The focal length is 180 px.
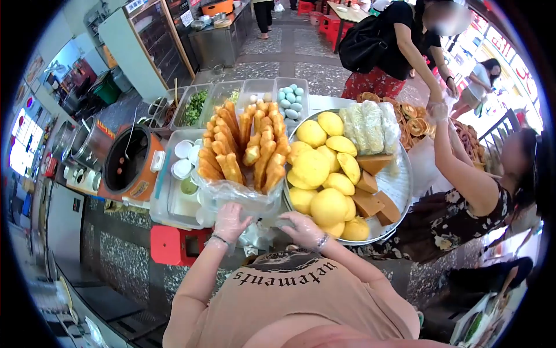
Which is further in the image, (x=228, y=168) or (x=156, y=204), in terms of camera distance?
(x=156, y=204)

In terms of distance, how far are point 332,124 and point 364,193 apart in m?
0.27

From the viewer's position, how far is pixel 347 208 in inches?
18.29

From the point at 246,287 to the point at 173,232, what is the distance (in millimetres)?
993

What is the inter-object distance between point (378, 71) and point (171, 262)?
1.82 meters

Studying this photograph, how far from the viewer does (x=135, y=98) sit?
2156 mm

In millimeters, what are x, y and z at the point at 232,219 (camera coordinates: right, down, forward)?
(-127, 118, 478)

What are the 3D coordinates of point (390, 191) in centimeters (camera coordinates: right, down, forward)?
(43.9, 5.5, 59.5)

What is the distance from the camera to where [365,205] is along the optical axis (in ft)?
1.66

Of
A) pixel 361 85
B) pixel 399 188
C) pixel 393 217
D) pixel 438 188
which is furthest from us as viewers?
pixel 361 85

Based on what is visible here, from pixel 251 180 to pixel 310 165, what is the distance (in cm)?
33.6

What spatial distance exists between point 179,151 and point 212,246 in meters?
0.55

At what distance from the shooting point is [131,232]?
1.44 metres

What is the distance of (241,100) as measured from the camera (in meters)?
0.79

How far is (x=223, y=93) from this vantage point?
0.91m

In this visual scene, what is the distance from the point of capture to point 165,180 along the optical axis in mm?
729

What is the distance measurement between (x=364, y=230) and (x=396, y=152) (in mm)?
320

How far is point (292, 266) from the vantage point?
1.032 ft

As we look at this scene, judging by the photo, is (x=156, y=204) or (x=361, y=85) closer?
(x=156, y=204)

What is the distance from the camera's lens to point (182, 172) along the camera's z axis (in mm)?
766

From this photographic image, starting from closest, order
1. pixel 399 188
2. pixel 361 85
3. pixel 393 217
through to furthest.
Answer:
pixel 393 217, pixel 399 188, pixel 361 85

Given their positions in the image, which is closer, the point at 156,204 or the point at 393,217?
the point at 393,217

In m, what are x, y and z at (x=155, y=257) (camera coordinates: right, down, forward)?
(-0.848, 0.559, 0.923)
